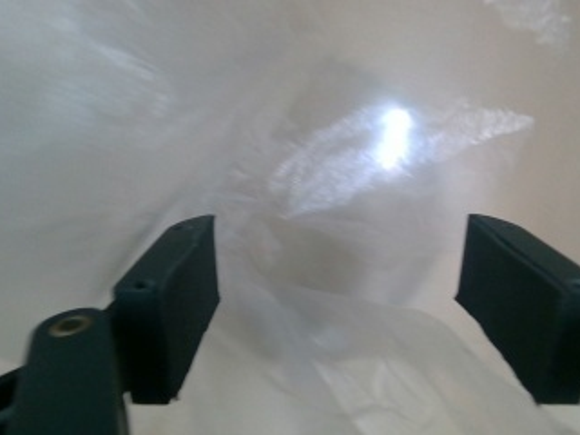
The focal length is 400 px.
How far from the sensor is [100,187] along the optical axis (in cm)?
18.1

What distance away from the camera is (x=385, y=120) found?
0.598 ft

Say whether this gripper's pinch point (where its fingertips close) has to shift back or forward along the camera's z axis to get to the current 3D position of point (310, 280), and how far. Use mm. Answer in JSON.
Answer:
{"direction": "forward", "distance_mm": 72}

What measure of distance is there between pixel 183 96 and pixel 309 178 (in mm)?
68

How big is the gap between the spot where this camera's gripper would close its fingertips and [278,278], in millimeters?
78

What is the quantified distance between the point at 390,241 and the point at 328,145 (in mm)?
54

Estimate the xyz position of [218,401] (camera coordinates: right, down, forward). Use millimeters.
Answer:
(-33, 86, 186)

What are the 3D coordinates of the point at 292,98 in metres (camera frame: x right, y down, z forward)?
(0.001, -0.055, 0.181)

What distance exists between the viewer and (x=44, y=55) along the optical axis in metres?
0.18

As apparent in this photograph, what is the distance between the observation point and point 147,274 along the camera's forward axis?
0.07m

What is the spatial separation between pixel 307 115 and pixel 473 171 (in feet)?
0.27

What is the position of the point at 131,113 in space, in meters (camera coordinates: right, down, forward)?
(-0.071, -0.047, 0.181)

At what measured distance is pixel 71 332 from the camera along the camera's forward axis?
0.06 m

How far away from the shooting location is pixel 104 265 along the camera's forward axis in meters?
0.18

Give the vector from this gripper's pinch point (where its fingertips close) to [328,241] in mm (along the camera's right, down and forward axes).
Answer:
(5, 5, 72)

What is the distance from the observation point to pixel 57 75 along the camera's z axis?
0.590 ft

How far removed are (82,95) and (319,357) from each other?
16.2 cm

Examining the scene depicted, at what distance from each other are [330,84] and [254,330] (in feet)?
0.39

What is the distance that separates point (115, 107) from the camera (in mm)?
180

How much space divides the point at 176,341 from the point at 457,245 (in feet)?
0.49

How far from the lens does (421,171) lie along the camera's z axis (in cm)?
18.3

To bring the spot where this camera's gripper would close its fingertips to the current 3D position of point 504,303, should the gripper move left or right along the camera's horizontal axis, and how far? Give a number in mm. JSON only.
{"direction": "right", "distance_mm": 33}
